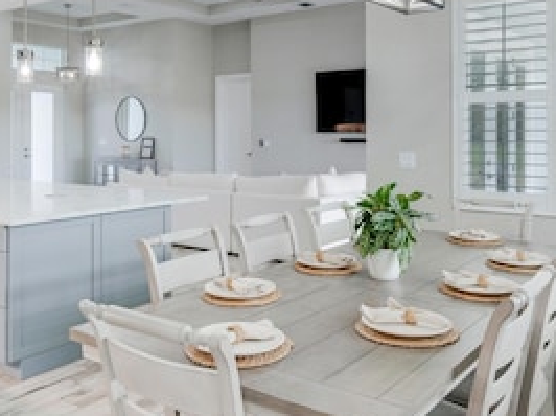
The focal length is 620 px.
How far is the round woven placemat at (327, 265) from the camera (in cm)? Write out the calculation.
Edges: (293, 264), (360, 264)
Actual span ≈ 26.2 cm
Apparent span = 360 - 293 = 67 px
Depth = focal length * actual span / apparent span = 620 * 26.2 / 67 = 242.4 cm
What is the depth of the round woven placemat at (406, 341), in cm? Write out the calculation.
Edges: (356, 333), (457, 340)
Actual span ≈ 26.9 cm
Apparent span = sqrt((457 - 356)^2 + (340 - 333)^2) = 101 px
Depth = focal length * actual span / apparent span = 620 * 26.9 / 101 = 165.1 cm
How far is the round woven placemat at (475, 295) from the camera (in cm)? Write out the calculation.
Edges: (438, 288), (512, 295)
Actual span ≈ 24.6 cm
Apparent span = sqrt((512 - 438)^2 + (295 - 288)^2) = 74 px
Depth = focal length * actual span / apparent span = 620 * 24.6 / 74 = 206.1 cm
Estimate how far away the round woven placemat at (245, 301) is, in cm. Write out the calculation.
Edges: (201, 299), (279, 298)
Actual span ≈ 25.1 cm
Apparent span = sqrt((279 - 201)^2 + (299 - 298)^2) = 78 px
Depth = focal length * actual span / apparent span = 620 * 25.1 / 78 = 199.5 cm
